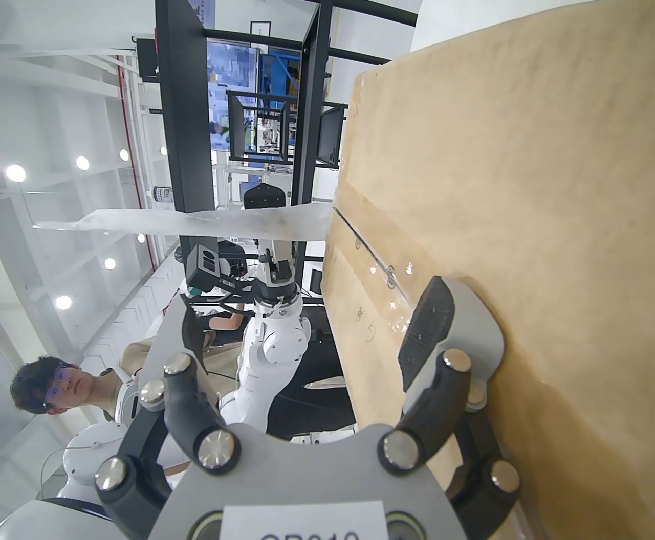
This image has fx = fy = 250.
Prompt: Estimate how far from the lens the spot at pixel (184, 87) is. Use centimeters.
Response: approx. 56.0 cm

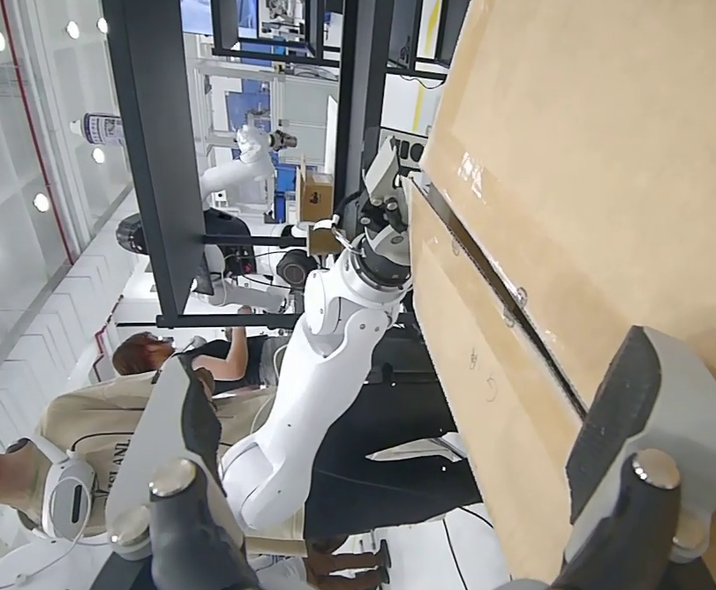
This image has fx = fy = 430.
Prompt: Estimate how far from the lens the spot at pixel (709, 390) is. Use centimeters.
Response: approx. 7.1 cm

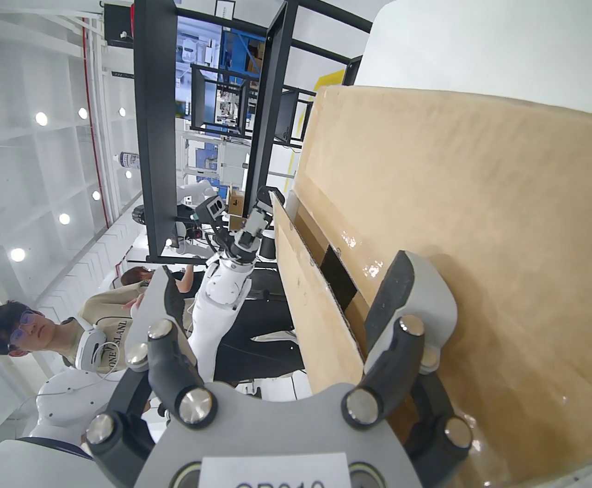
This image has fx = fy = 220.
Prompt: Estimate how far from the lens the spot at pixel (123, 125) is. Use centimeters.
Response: approx. 431.7 cm

